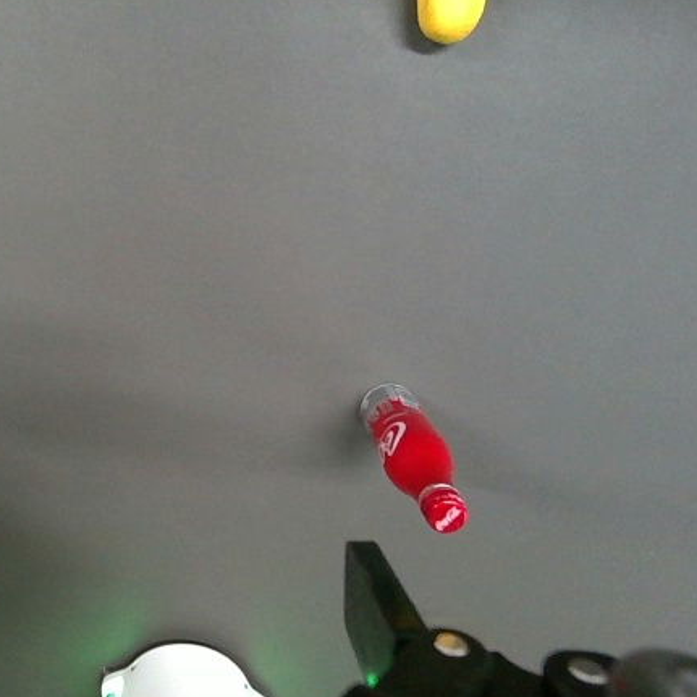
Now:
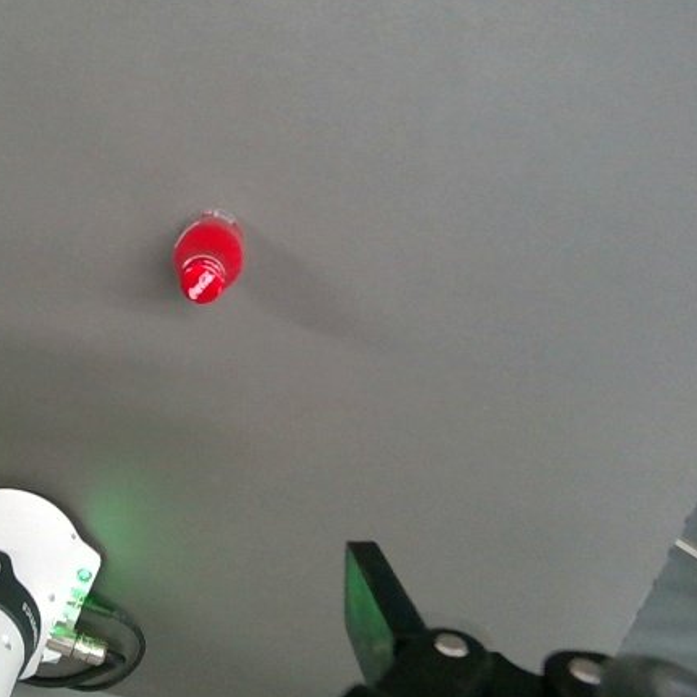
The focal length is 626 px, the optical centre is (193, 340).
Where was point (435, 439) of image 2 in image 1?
[603, 581]
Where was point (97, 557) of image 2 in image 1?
out of view
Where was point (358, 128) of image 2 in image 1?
[531, 306]
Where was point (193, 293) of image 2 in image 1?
[440, 525]
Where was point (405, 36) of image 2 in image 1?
[578, 223]
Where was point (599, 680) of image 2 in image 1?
on the gripper
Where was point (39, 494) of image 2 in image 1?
[211, 646]
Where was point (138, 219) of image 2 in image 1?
[316, 395]
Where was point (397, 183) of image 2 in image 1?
[568, 353]
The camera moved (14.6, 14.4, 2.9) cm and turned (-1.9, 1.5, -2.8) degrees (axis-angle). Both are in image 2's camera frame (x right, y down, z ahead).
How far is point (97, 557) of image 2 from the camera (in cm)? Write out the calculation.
In image 1: out of view, so can't triangulate
Depth: about 67.0 cm
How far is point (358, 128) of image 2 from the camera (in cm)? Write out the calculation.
In image 1: (531, 306)
Lens distortion: small
Corrected for the turn = (531, 306) rotated by (1.9, -1.5, 2.8) degrees = (512, 302)
Shift in y = 302 - 128 = 174 px
Pixels from centre = 302 - 340 = -38 px
Depth = (focal length * move down - pixels from centre * move ahead) / shift = (626 * 14.4 - (-38) * 2.9) / 174 = (9014.4 - (-110.2)) / 174 = 9124.6 / 174 = 52.4 cm
